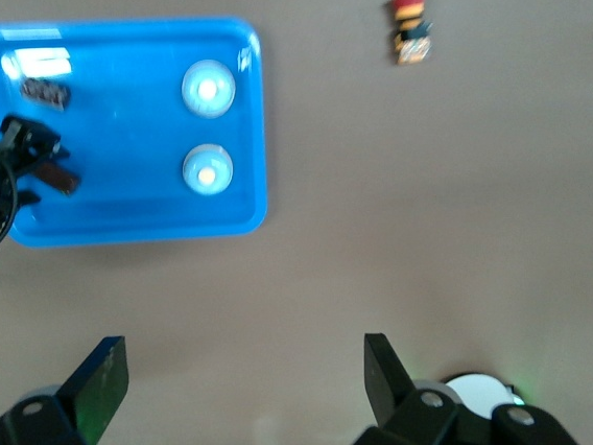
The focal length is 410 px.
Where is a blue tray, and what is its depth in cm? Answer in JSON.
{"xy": [128, 131], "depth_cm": 50.8}
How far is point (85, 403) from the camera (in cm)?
11.7
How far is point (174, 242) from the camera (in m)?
0.555
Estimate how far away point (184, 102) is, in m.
0.503
